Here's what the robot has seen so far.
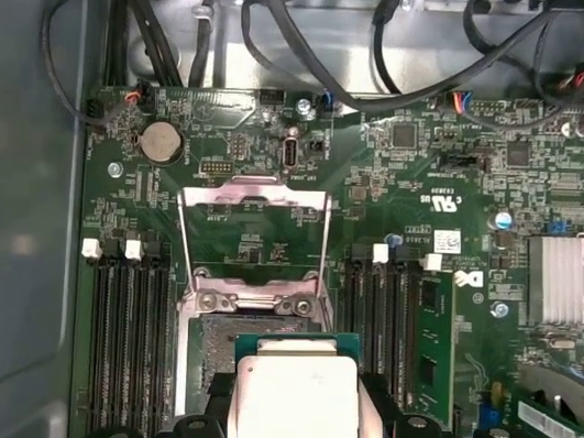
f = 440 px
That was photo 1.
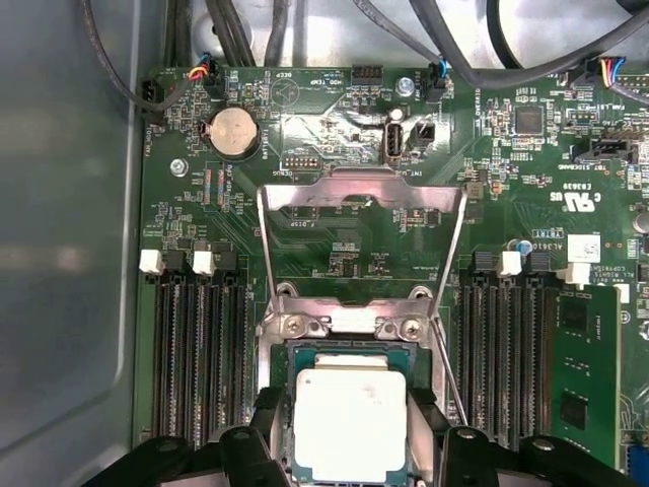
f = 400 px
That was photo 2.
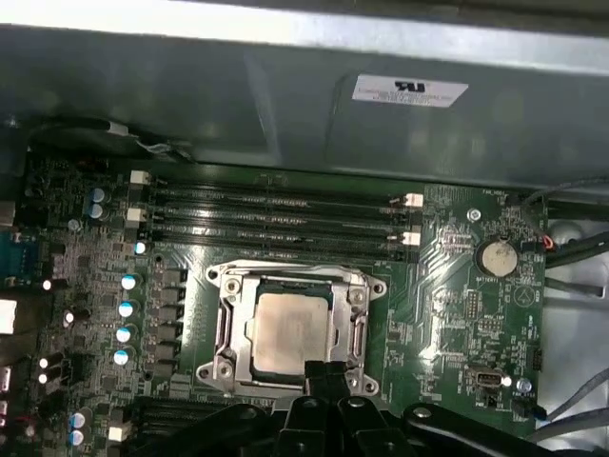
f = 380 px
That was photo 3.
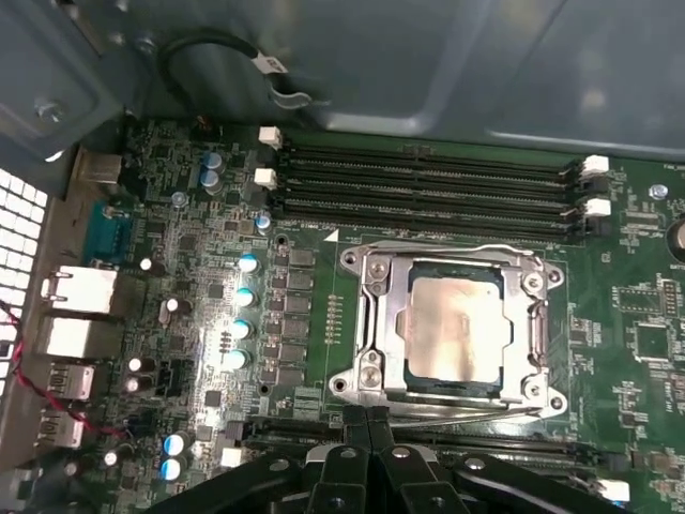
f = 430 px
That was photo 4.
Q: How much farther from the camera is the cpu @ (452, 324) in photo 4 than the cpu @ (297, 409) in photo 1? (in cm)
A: 2.8 cm
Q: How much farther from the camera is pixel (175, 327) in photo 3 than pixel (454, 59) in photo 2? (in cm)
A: 6.6 cm
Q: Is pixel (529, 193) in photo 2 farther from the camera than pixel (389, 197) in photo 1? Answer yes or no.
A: no
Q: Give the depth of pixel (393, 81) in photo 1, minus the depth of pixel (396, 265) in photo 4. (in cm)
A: 4.1 cm
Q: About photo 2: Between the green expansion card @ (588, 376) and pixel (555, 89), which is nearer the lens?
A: the green expansion card @ (588, 376)
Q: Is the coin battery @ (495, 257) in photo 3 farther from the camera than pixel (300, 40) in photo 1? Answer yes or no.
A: yes
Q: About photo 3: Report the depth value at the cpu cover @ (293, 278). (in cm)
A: ~20.8 cm
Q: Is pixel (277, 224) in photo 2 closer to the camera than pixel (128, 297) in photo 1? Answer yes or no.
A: yes
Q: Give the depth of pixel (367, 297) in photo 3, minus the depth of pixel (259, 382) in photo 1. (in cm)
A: 5.6 cm
